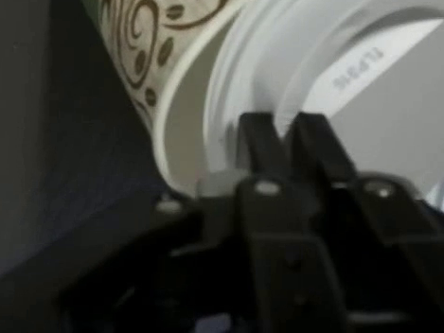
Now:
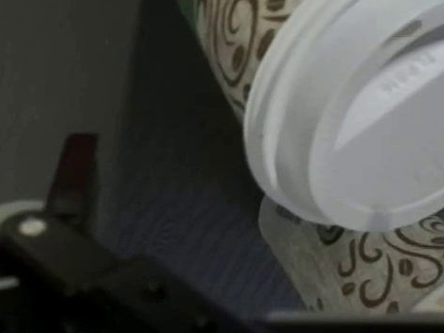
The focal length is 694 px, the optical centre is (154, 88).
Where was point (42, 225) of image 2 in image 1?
on the gripper
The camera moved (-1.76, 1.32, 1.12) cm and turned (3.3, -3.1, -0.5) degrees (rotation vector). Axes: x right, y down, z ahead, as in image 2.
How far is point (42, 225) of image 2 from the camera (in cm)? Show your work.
Match in image 1: it moves with the camera, so can't triangulate
Depth by eye ≈ 11.5 cm
